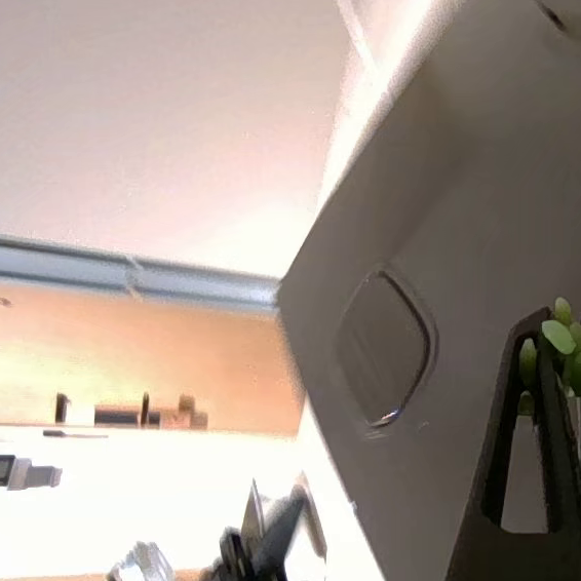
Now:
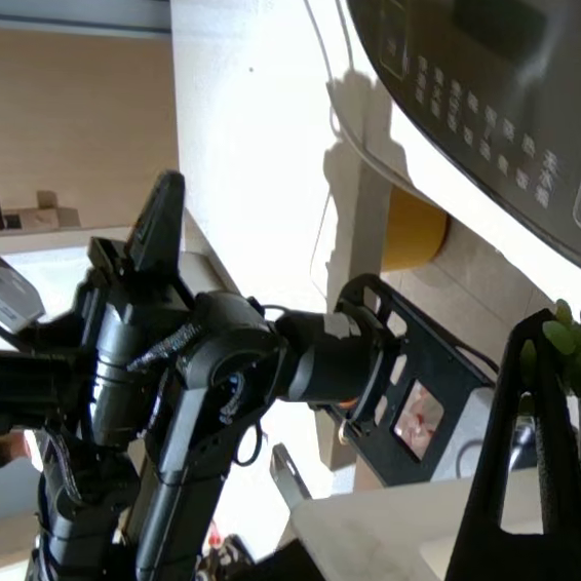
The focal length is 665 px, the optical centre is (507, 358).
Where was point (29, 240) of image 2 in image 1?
[162, 433]
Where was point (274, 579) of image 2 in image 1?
out of view
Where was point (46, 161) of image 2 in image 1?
[196, 373]
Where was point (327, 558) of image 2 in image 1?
out of view
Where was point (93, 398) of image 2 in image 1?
out of view
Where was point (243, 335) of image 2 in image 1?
out of view
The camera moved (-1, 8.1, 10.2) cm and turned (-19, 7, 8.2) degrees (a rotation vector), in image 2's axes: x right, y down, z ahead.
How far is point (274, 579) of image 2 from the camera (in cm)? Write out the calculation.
Match in image 1: out of view, so can't triangulate
Estimated depth ~ 27.3 cm
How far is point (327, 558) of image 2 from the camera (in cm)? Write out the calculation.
Match in image 1: out of view, so can't triangulate
Estimated depth ~ 27.4 cm
